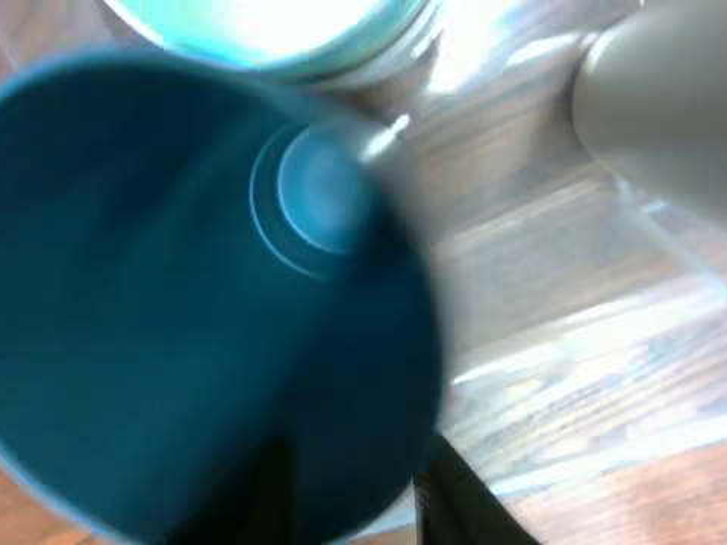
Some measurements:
What depth does the camera see pixel 538,168 at? Answer in cm. Roughly is fine. Number only. 23
I'm wondering how far pixel 492,302 is from the container at 600,318. Answer in cm. Roughly is fine. Number only. 5
What's the range from the camera to the container at 600,318? Answer in cm. Roughly is fine. Number only. 25
Depth to pixel 488,332, please. Answer in cm. Roughly is fine. Number only. 26
Using depth, how far is pixel 488,332 from pixel 0,520? Answer in cm. Roughly is fine. Number only. 37
In this picture, how far from the camera is pixel 574,262? Answer in cm. Roughly is fine. Number only. 24
From where this photo was taken, how far away is pixel 470,283? Answer in cm. Roughly is fine. Number only. 25
